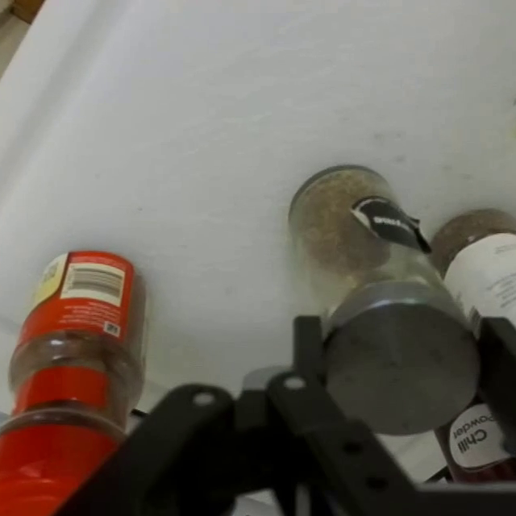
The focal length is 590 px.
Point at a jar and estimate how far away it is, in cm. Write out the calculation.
Location: (402, 359)
Edge pixels: (323, 325), (435, 272)
Apparent span = sqrt((435 - 323)^2 + (325 - 272)^2) = 124 px
True span ≈ 3.6 cm
Depth = focal length * true span / apparent span = 590 * 3.6 / 124 = 17.1 cm
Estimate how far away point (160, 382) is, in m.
0.284
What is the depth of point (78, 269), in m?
0.217
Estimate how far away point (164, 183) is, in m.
0.220
